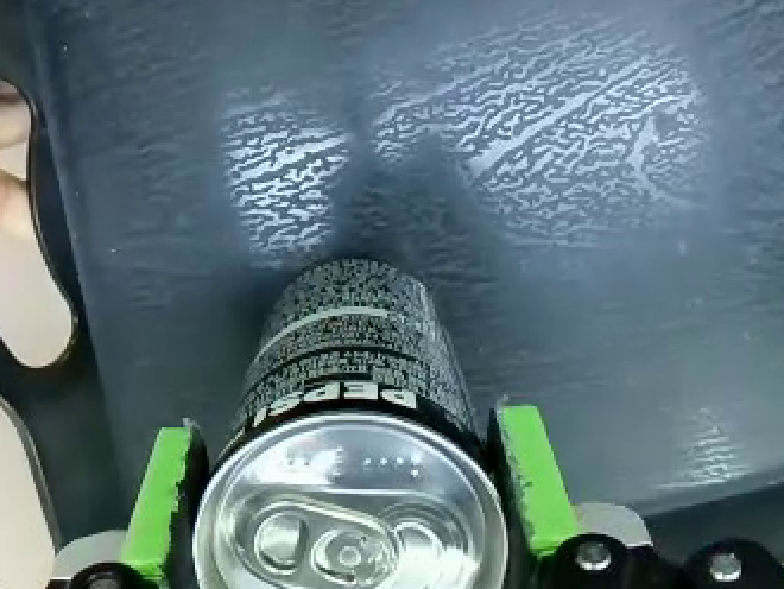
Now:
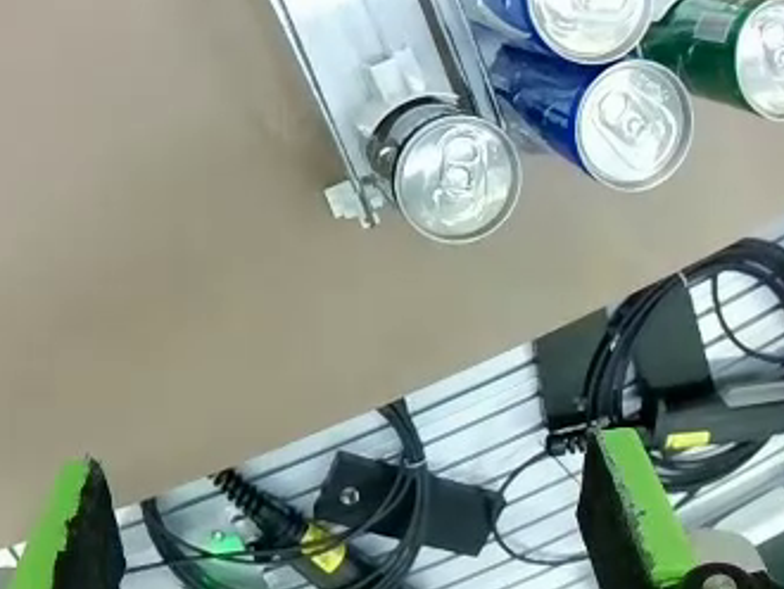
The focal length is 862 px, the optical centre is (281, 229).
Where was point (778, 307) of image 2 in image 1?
out of view
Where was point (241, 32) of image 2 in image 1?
hidden
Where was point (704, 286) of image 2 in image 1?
out of view
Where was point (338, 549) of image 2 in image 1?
out of view
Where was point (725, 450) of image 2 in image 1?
out of view
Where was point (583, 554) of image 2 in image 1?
out of view
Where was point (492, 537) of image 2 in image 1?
out of view
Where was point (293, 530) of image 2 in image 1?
out of view
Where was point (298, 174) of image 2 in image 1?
out of view
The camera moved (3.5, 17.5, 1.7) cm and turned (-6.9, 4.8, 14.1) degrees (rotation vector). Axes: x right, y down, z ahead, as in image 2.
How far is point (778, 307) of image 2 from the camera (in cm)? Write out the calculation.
Same point in image 1: out of view, so can't triangulate
Depth ≈ 65.9 cm
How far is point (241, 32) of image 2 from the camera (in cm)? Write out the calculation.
Same point in image 1: hidden, so can't triangulate
Depth ≈ 44.1 cm
